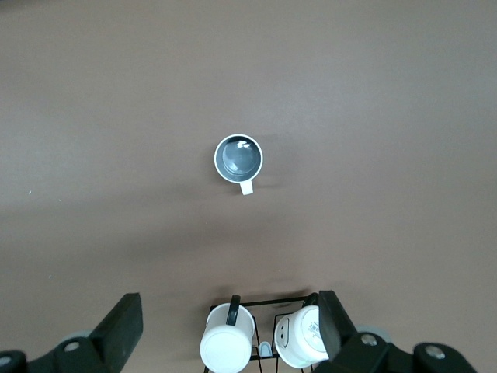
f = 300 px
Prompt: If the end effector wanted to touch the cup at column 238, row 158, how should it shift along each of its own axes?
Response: 0.008 m to the left, 0.066 m up, 0.442 m forward

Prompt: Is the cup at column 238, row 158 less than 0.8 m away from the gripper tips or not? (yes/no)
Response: Yes

